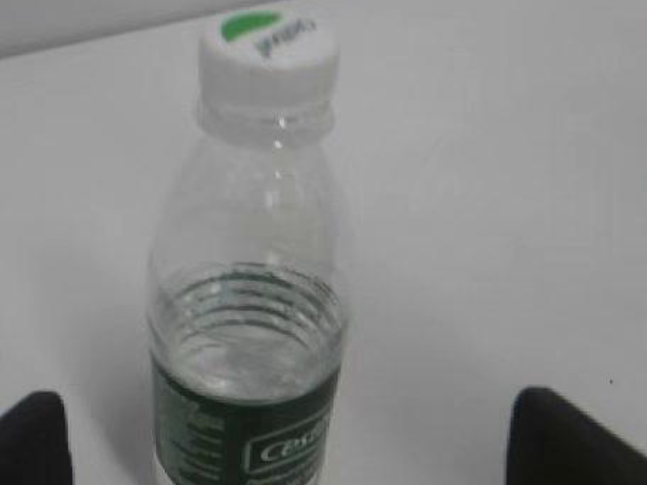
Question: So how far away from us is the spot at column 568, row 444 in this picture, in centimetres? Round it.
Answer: around 10cm

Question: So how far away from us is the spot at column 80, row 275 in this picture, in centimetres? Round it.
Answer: around 34cm

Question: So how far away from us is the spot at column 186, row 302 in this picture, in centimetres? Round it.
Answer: around 19cm

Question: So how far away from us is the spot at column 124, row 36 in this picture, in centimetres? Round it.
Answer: around 55cm

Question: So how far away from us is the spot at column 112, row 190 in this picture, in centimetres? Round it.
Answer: around 39cm

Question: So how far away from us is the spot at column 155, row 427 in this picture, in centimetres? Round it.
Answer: around 23cm

